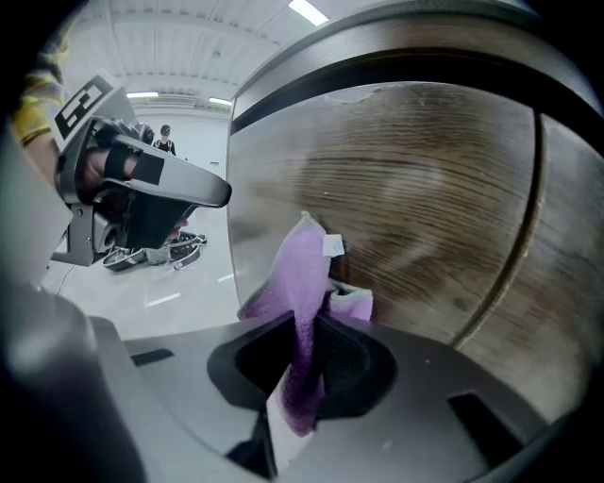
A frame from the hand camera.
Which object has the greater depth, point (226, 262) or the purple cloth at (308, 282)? point (226, 262)
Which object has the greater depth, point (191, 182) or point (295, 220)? point (295, 220)
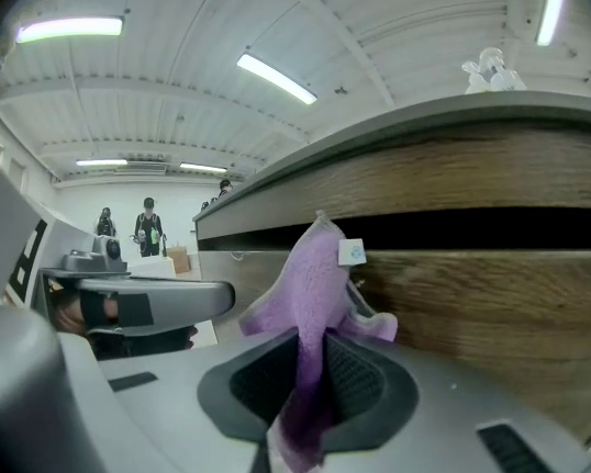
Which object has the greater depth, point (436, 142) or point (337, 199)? point (337, 199)
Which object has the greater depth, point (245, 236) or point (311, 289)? point (245, 236)
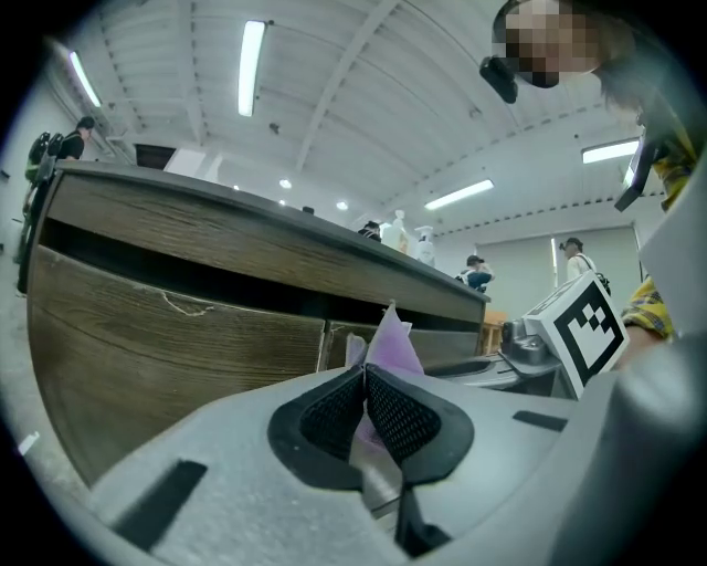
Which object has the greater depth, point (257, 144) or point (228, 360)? point (257, 144)
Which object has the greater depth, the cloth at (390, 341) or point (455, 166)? point (455, 166)
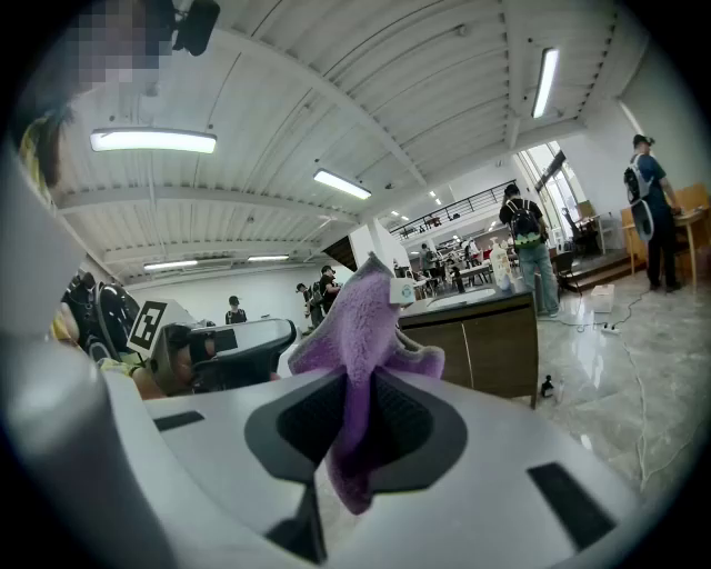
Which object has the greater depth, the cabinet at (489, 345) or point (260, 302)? point (260, 302)
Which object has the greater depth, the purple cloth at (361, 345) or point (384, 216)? point (384, 216)
